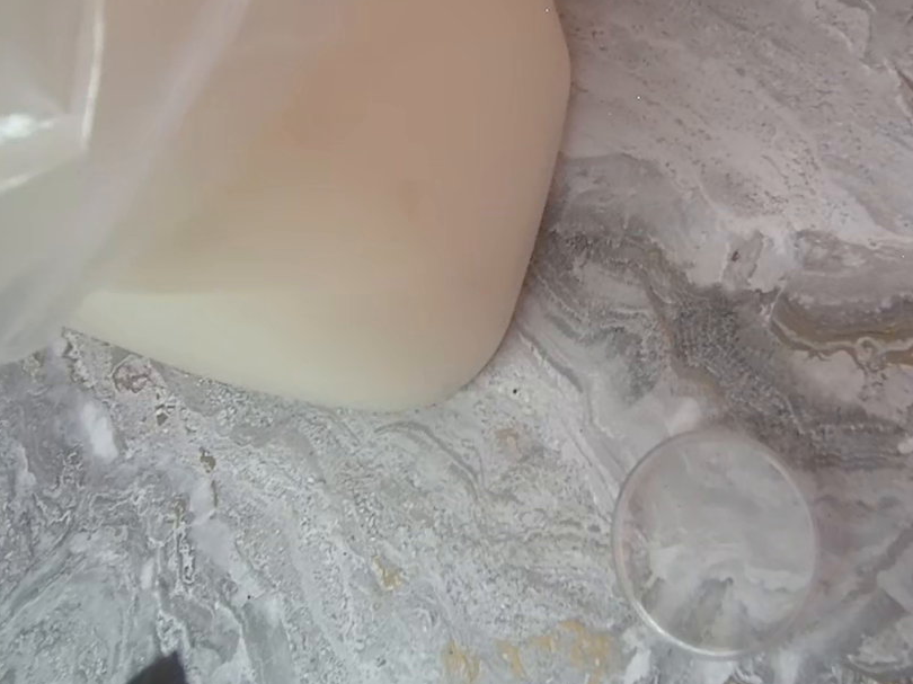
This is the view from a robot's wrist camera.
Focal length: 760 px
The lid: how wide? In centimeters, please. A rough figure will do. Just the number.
7
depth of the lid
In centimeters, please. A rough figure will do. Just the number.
25
